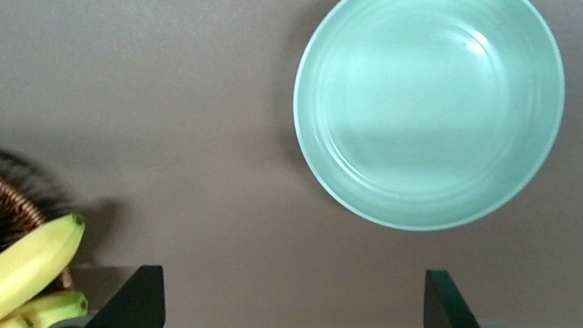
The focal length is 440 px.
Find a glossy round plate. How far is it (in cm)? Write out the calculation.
Position in the image: (429, 93)
Edges: (294, 97), (562, 97)
Size in pixels = 562 - 294 = 268 px
True size ≈ 19.9 cm
Distance from the camera = focal length · true size / size in pixels = 440 · 19.9 / 268 = 32.7 cm
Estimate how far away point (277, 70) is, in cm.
34.1
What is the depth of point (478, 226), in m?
0.378
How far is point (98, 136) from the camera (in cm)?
34.9
